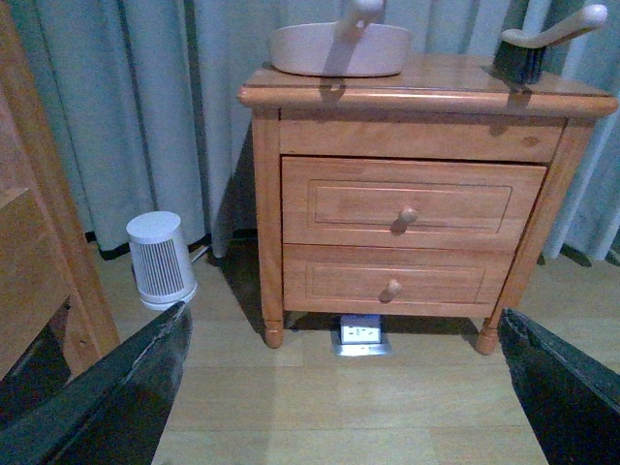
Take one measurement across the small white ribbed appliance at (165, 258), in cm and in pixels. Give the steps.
Actual size ~ 11.6 cm
Edge pixels: (133, 267), (189, 253)
Size in the image = sqrt((189 - 133)**2 + (267 - 253)**2) = 58 px
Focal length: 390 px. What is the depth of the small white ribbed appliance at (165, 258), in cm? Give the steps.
Distance = focal length * actual size / size in the image = 390 * 11.6 / 58 = 78.0 cm
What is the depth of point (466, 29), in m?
0.762
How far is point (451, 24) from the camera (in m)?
0.759
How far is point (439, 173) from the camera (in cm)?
56.5
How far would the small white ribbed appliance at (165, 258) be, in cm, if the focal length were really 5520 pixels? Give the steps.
Distance = focal length * actual size / size in the image = 5520 * 11.6 / 58 = 1104.0 cm
